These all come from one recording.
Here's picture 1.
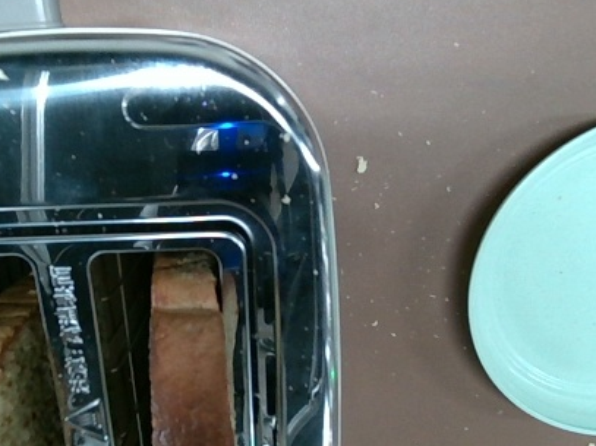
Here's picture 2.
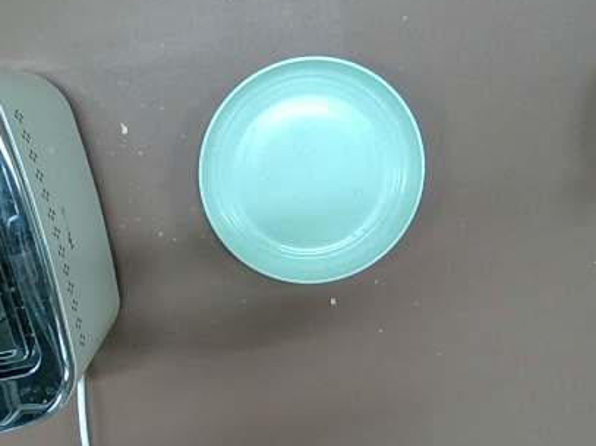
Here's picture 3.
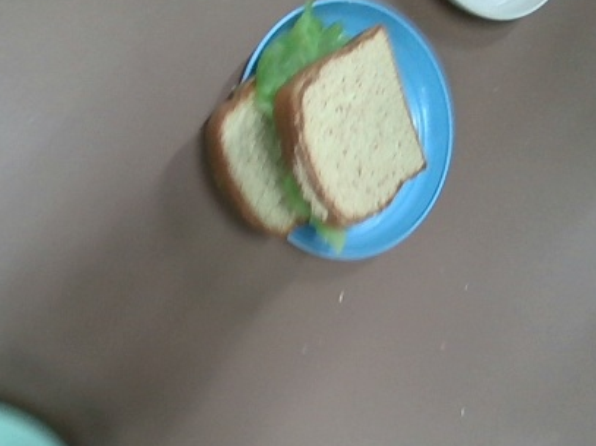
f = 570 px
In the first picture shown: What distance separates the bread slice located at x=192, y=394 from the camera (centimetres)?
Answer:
12.9
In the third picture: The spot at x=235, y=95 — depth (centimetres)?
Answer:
39.9
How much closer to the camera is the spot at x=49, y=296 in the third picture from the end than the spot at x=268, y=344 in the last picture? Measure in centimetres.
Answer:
30.6
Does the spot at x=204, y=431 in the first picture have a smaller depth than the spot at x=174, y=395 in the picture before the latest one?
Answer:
Yes
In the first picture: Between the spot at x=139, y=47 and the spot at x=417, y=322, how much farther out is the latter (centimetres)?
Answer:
22.2
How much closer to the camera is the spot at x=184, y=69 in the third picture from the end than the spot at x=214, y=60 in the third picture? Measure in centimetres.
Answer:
28.7
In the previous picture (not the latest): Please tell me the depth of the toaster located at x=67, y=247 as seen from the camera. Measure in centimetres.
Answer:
38.5
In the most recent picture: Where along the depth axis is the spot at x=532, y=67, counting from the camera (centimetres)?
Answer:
58.8
